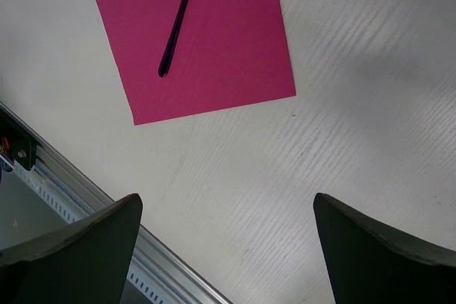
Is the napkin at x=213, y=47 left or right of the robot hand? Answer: Left.
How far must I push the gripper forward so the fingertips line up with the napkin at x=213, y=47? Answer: Approx. 7.1 in.
